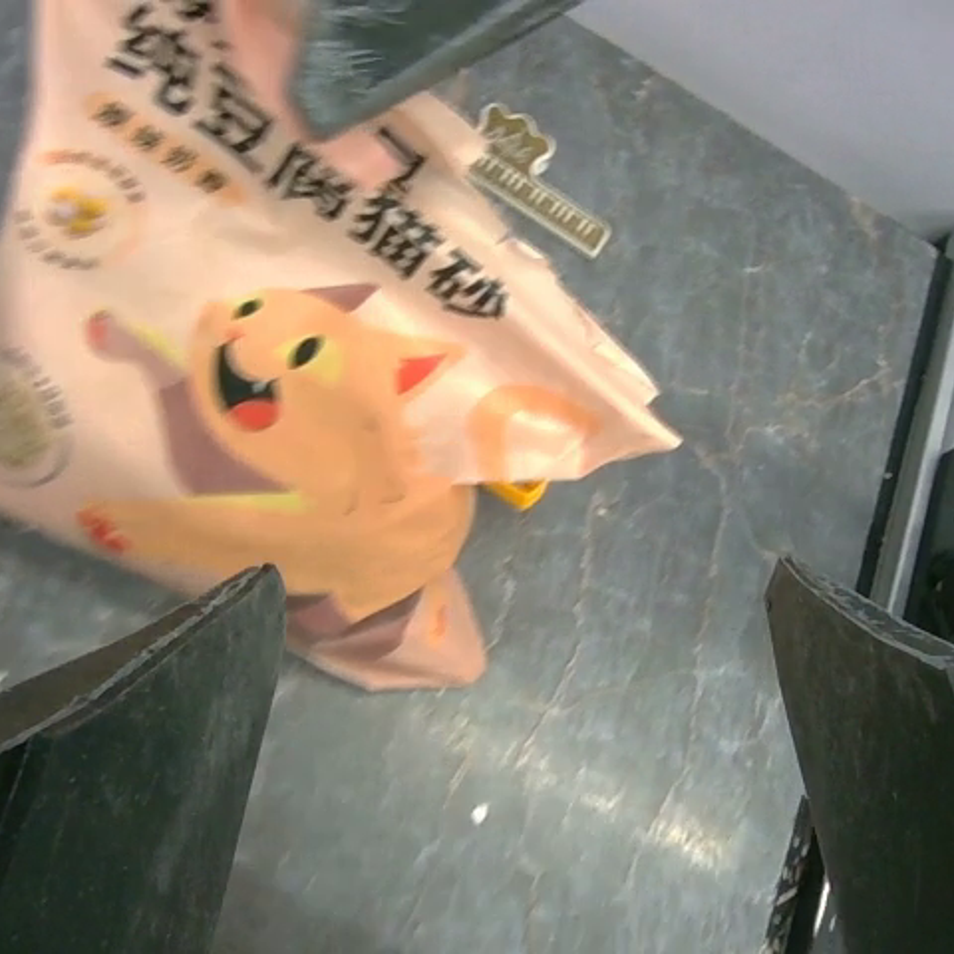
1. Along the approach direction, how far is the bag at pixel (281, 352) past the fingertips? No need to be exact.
6 in
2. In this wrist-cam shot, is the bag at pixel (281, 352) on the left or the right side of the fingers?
left
